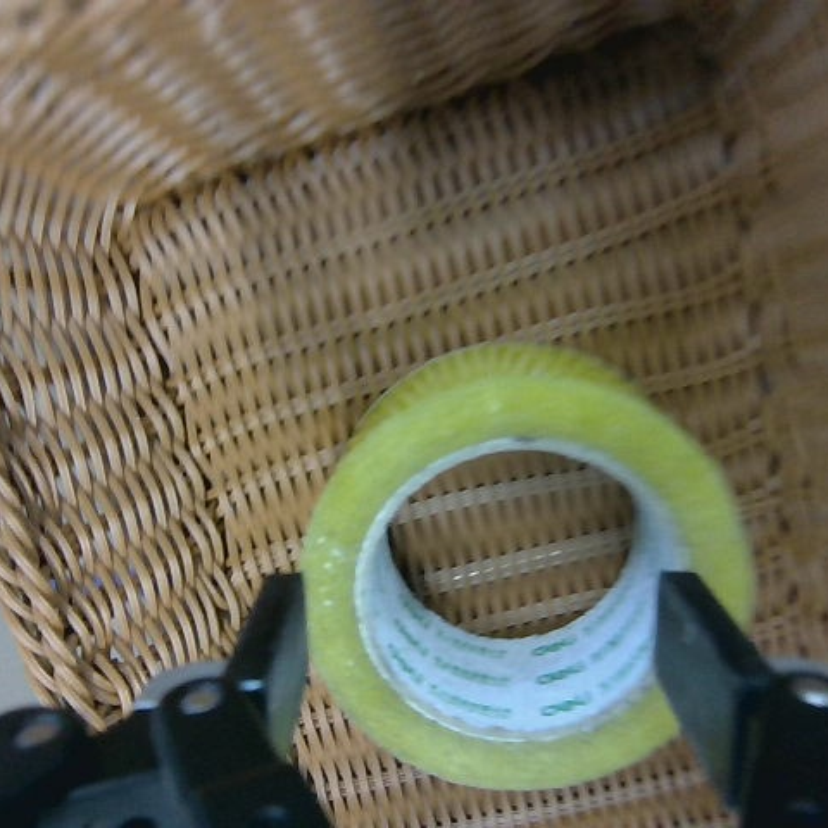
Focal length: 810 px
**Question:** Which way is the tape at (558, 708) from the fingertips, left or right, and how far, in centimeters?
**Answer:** Measured sideways from the fingers, the position of the tape at (558, 708) is 2.3 cm to the right.

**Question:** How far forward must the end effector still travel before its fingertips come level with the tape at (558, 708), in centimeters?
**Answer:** The remaining forward travel before the fingers are even with the tape at (558, 708) is 4.7 cm.

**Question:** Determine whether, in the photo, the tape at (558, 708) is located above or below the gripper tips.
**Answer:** The tape at (558, 708) appears below the gripper tips in the photo.

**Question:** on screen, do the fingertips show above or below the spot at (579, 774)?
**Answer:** In the photo, the fingertips are above the spot at (579, 774).

